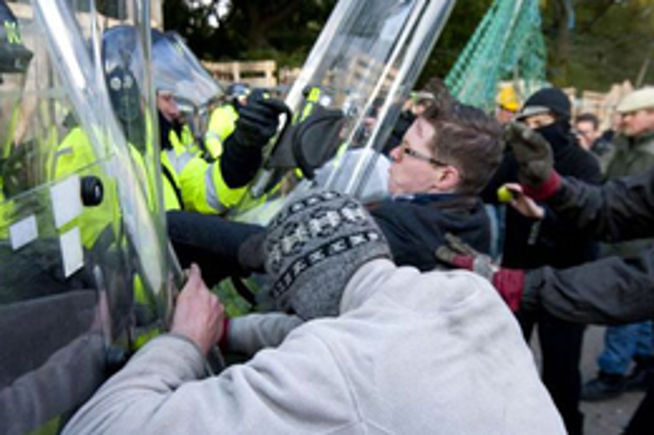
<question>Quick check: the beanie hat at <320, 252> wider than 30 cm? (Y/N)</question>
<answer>N</answer>
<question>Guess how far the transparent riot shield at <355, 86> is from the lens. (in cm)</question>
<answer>225 cm</answer>
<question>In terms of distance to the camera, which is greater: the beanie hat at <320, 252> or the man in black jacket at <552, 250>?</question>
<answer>the man in black jacket</answer>
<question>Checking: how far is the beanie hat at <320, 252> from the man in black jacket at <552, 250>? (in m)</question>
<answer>2.32 m</answer>
